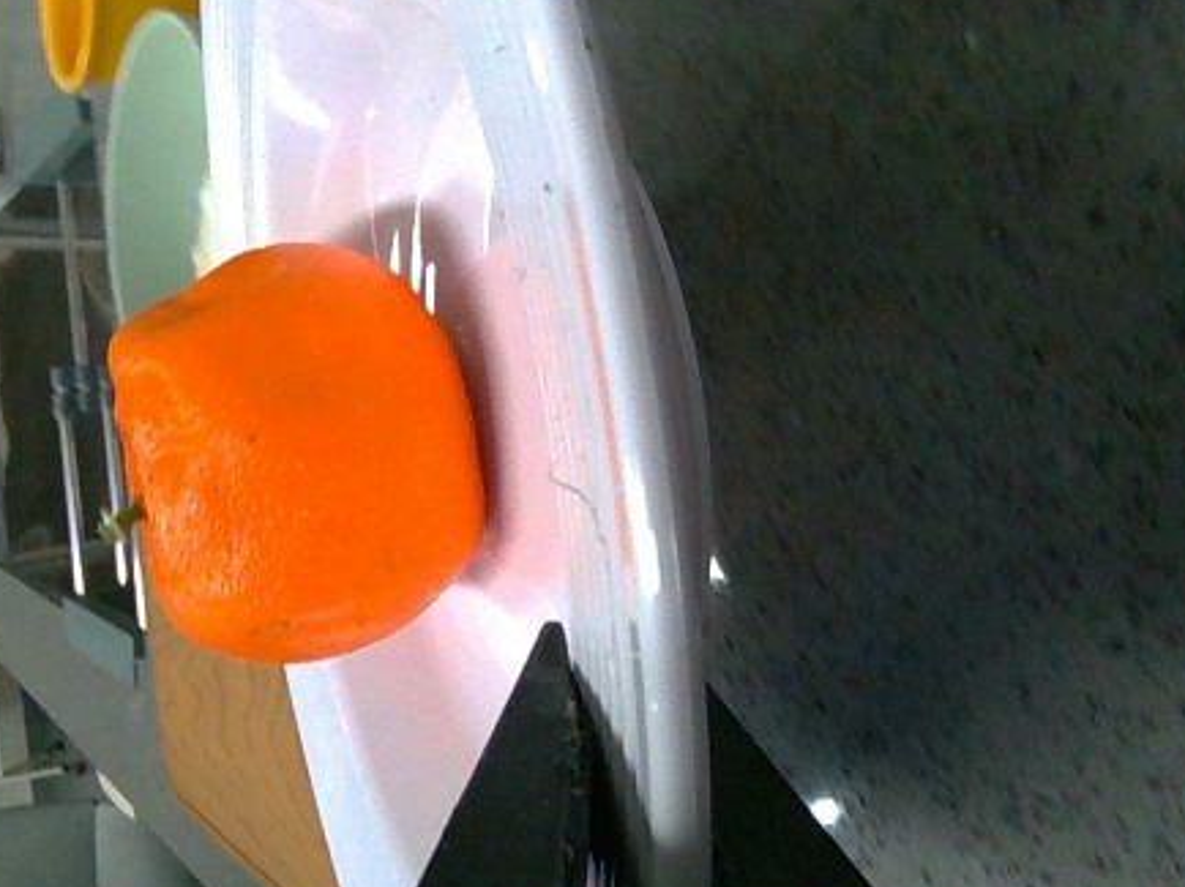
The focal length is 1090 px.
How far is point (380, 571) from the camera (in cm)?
16.0
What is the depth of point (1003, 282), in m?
0.178
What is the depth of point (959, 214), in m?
0.183
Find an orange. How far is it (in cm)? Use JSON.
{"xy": [298, 432], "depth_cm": 15.5}
